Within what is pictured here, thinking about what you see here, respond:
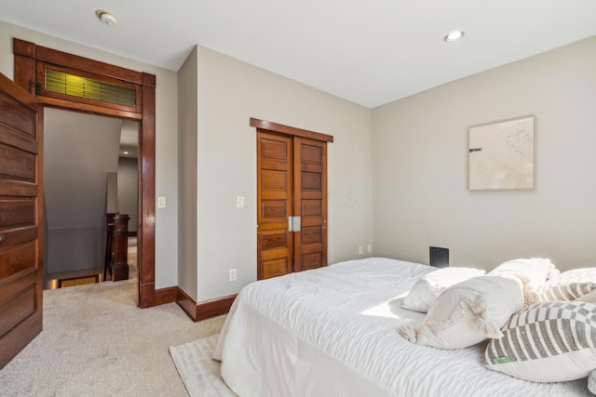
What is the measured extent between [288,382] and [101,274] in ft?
17.1

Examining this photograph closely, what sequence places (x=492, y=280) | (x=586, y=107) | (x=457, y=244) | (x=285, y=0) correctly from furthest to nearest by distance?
(x=457, y=244) > (x=586, y=107) > (x=285, y=0) > (x=492, y=280)

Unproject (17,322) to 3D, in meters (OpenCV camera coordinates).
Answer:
(-2.10, 0.93, 2.06)

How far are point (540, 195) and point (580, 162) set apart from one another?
0.41 m

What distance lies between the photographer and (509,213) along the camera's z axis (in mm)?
2926

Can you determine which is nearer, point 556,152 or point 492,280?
point 492,280

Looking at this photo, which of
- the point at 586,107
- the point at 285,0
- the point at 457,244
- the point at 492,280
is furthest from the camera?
the point at 457,244

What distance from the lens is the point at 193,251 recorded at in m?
2.73

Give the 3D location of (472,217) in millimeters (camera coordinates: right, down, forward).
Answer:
(2035, 217, 3211)

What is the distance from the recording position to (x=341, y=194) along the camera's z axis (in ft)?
12.9

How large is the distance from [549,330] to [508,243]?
261cm

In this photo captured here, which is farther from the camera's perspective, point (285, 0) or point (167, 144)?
point (167, 144)

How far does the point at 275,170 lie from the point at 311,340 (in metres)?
2.29

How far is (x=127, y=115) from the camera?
2.87 meters

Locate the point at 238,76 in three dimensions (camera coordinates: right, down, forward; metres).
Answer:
(-0.62, -1.29, 2.91)

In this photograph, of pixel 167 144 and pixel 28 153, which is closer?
pixel 28 153

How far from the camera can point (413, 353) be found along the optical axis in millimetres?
975

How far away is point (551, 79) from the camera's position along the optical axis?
2.67 m

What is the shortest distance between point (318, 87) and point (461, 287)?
3.14 m

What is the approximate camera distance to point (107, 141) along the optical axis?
4367mm

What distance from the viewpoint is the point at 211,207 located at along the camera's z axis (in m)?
2.72

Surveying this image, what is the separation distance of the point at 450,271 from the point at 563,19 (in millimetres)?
2367

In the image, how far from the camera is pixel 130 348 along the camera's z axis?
214 cm
